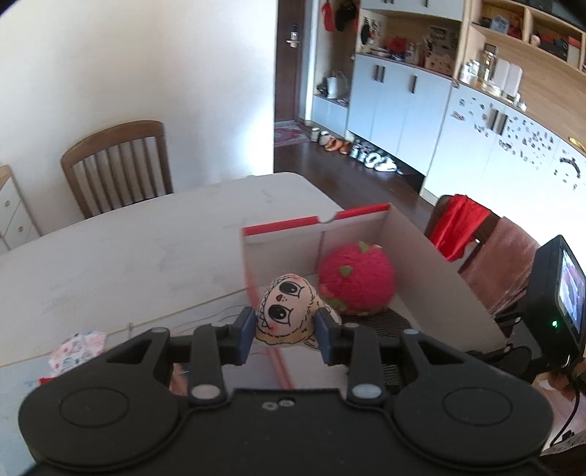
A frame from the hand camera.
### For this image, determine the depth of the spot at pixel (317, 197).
50.7 centimeters

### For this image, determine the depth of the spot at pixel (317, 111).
254.8 centimeters

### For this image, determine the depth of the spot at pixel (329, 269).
30.0 centimeters

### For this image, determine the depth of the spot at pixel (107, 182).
86.6 centimeters

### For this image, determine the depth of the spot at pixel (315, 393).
5.9 centimeters

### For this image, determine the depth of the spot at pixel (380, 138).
200.5 centimeters

